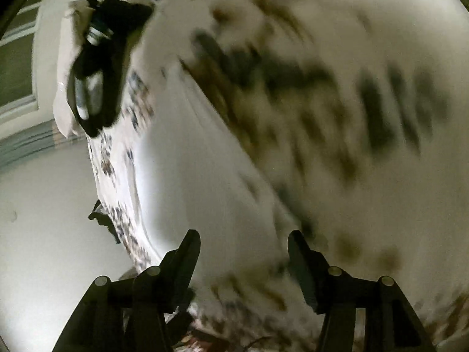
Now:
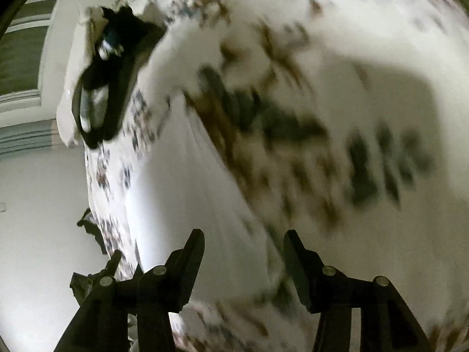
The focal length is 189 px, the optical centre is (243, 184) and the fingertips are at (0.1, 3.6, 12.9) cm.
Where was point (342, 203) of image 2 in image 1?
[358, 152]
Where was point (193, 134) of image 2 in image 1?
[191, 100]
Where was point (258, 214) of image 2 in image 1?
[265, 173]
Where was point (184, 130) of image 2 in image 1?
[182, 98]
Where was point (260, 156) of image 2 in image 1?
[264, 109]
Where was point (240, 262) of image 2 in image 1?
[250, 230]
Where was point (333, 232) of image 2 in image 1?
[351, 185]
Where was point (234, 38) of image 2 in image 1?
[224, 1]
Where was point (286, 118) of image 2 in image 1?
[288, 67]
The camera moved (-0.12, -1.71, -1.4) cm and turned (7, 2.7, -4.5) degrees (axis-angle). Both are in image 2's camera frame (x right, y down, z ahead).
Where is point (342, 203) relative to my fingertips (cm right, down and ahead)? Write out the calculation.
Match in image 1: (358, 152)
Lens distortion: too large to triangulate
Estimated depth ≈ 13.5 cm
Right of the camera ≈ 7.9 cm
Down from the camera ≈ 1.5 cm
Offset = (right, down, depth) - fingertips = (7.9, 1.5, 13.5) - (0.1, 3.6, 12.9) = (7.8, -2.1, 0.6) cm
Between the fingers? no
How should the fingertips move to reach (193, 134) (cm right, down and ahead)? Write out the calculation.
Match in image 1: (191, 100)
Lens distortion: too large to triangulate
Estimated depth ≈ 21.6 cm
Right of the camera ≈ -6.0 cm
Down from the camera ≈ -6.0 cm
Offset = (right, down, depth) - fingertips = (-6.0, -6.0, 21.6) - (0.1, 3.6, 12.9) = (-6.1, -9.6, 8.7) cm
Between the fingers? no
